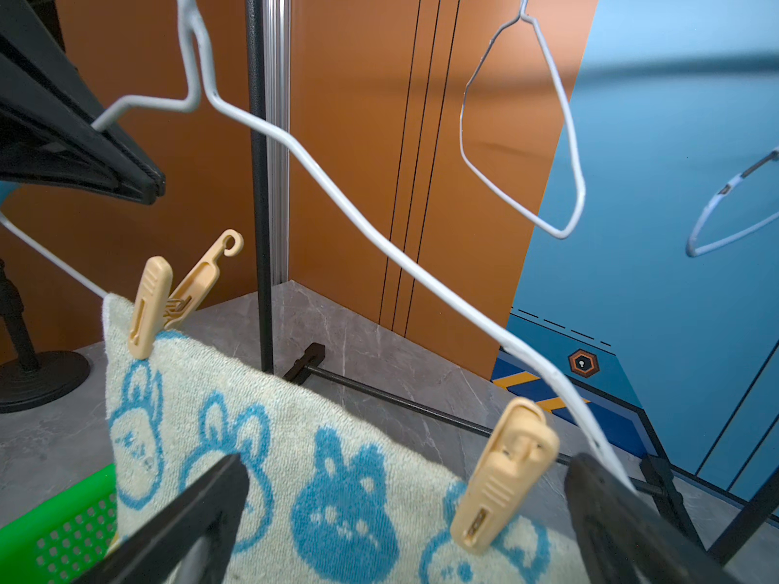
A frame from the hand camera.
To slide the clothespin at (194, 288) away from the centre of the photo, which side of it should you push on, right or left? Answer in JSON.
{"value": "right"}
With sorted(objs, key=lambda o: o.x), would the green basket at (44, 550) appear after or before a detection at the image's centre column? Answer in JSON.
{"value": "before"}
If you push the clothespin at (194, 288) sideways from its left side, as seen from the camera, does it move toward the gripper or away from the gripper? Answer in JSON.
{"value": "toward the gripper"}
